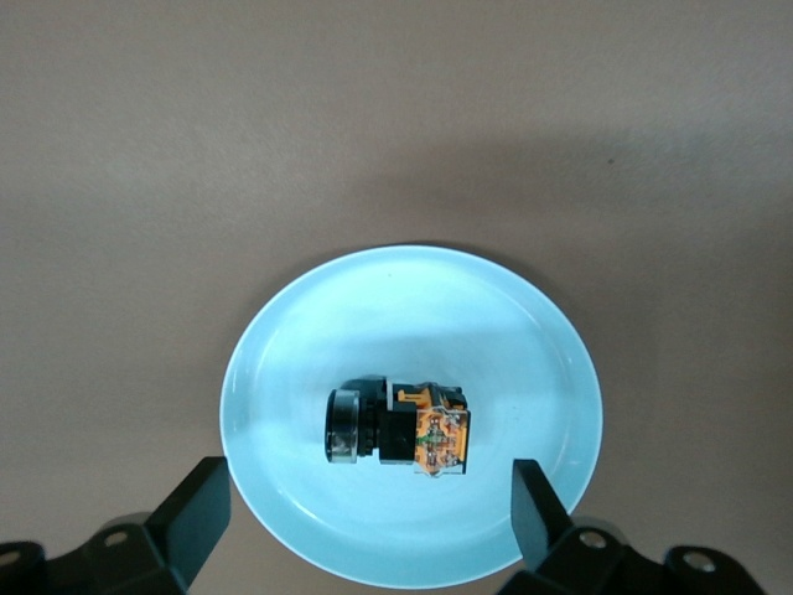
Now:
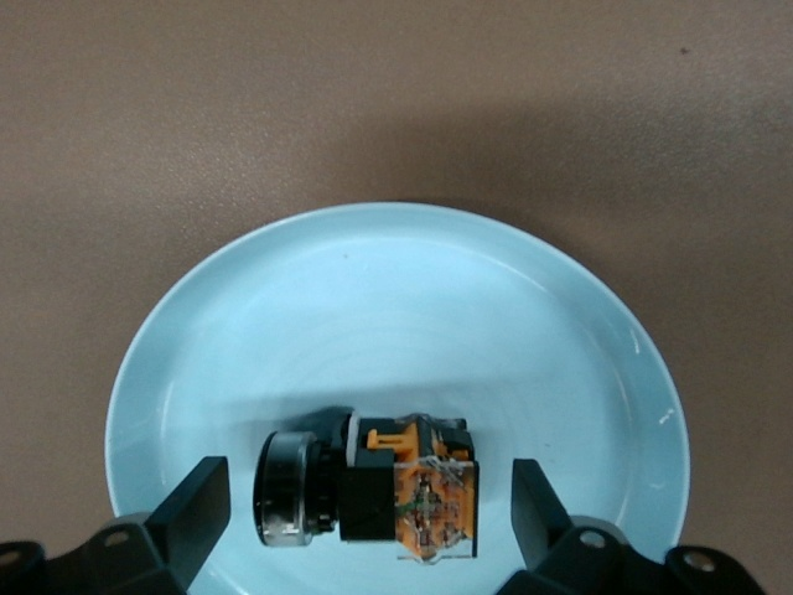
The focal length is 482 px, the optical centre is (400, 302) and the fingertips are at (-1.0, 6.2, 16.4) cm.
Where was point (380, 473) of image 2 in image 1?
[408, 416]
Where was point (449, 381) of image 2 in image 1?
[450, 359]
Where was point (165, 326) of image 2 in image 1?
[265, 320]
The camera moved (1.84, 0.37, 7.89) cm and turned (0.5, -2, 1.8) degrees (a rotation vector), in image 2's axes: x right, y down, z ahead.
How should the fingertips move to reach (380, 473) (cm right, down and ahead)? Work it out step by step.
In image 1: (408, 416)
Lens distortion: small
With the camera's turn undone = (408, 416) rotated by (-0.5, 2, -1.8) degrees = (429, 420)
Parallax in y = 420 - 473 = -53 px
Pixels from centre = 420 - 302 = 118 px
Depth = (focal length · move down - pixels from centre · move ahead) / parallax = (482 · 0.37 - 118 · 7.89) / (-53) = (178.34 - 931.02) / (-53) = -752.68 / (-53) = 14.2 cm
Right of the camera = (x - centre x) · depth / focal length = (380 - 400) · 14.2 / 482 = -0.6 cm
Down from the camera = (y - centre y) · depth / focal length = (473 - 302) · 14.2 / 482 = 5.0 cm
Offset = (right, down, depth) - fingertips = (-0.6, 5.0, 14.2) - (-1.0, 6.2, 16.4) = (0.4, -1.2, -2.2) cm
Would the fingertips close on that exact spot? maybe
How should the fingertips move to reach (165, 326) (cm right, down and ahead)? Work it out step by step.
In image 1: (265, 320)
Lens distortion: small
With the camera's turn undone = (265, 320) rotated by (-0.5, 2, -1.8) degrees = (284, 328)
Parallax in x = 284 - 165 = 119 px
Pixels from centre = 284 - 400 = -116 px
Depth = (focal length · move right - pixels from centre · move ahead) / parallax = (482 · 1.84 - (-116) · 7.89) / 119 = (886.88 - (-915.24)) / 119 = 1802.12 / 119 = 15.1 cm
Right of the camera = (x - centre x) · depth / focal length = (165 - 400) · 15.1 / 482 = -7.4 cm
Down from the camera = (y - centre y) · depth / focal length = (326 - 302) · 15.1 / 482 = 0.8 cm
Offset = (right, down, depth) - fingertips = (-7.4, 0.8, 15.1) - (-1.0, 6.2, 16.4) = (-6.4, -5.4, -1.3) cm
Would the fingertips close on that exact spot? no
